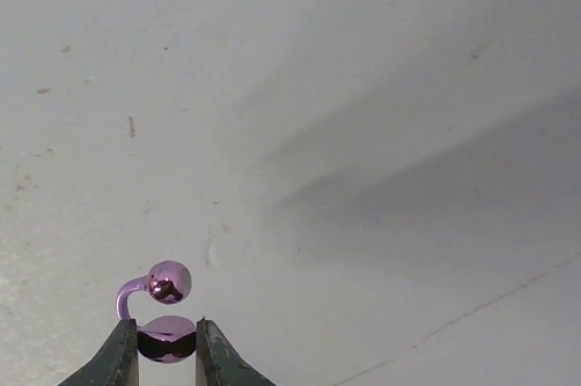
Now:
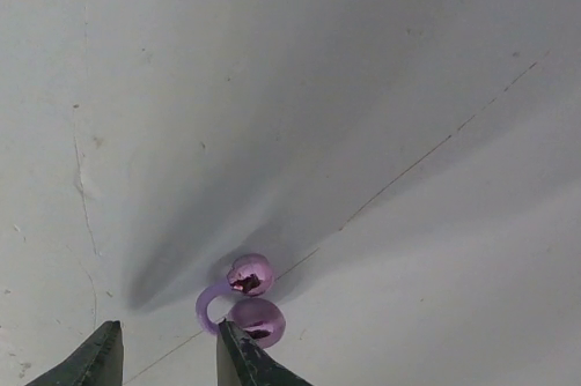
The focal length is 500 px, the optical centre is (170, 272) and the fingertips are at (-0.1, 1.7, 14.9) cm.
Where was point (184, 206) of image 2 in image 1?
[279, 291]
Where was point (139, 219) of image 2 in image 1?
[244, 292]
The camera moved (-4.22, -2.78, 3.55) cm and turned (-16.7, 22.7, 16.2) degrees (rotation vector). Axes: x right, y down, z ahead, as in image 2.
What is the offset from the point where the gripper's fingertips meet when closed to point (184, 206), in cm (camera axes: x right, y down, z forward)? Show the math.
Match in image 1: (279, 291)
Lens distortion: small
With the camera's turn undone = (279, 291) rotated by (16.7, -22.7, -16.2) degrees = (59, 139)
Shift in x = 59 - 184 = -125 px
Pixels from centre = 59 - 170 = -111 px
Depth = (focal length × move right - pixels from centre × move ahead) / shift = (500 × (-4.22) - (-111) × 3.55) / (-125) = (-2110 - (-394.05)) / (-125) = -1715.95 / (-125) = 13.7 cm
Right of the camera = (x - centre x) × depth / focal length = (184 - 170) × 13.7 / 500 = 0.4 cm
Down from the camera = (y - centre y) × depth / focal length = (206 - 272) × 13.7 / 500 = -1.8 cm
From the fingertips = (right, down, depth) - fingertips = (0.4, -1.8, 13.7) - (-0.1, 1.7, 14.9) = (0.5, -3.5, -1.2) cm
Between the fingers? no
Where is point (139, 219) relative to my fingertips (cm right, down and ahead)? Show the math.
Match in image 1: (244, 292)
Lens distortion: small
With the camera's turn undone = (244, 292) rotated by (16.7, -22.7, -16.2) degrees = (24, 149)
Shift in x = 24 - 139 = -115 px
Pixels from centre = 24 - 170 = -146 px
Depth = (focal length × move right - pixels from centre × move ahead) / shift = (500 × (-4.22) - (-146) × 3.55) / (-115) = (-2110 - (-518.3)) / (-115) = -1591.7 / (-115) = 13.8 cm
Right of the camera = (x - centre x) × depth / focal length = (139 - 170) × 13.8 / 500 = -0.9 cm
Down from the camera = (y - centre y) × depth / focal length = (219 - 272) × 13.8 / 500 = -1.5 cm
From the fingertips = (right, down, depth) - fingertips = (-0.9, -1.5, 13.8) - (-0.1, 1.7, 14.9) = (-0.8, -3.2, -1.1) cm
Between the fingers? no
